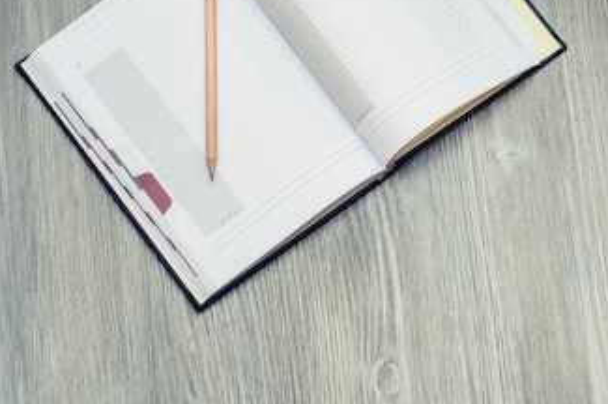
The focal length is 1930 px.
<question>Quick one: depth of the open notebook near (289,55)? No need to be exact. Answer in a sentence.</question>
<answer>From where the picture was taken, the open notebook near (289,55) is about 1.3 m away.</answer>
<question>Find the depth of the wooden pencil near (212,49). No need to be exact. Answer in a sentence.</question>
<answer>In camera coordinates, the wooden pencil near (212,49) has a depth of 1.3 m.</answer>
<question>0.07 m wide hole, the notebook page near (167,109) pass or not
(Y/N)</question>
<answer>N.</answer>
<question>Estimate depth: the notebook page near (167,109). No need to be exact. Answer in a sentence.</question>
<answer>The estimated depth of the notebook page near (167,109) from the camera is 1.3 m.</answer>
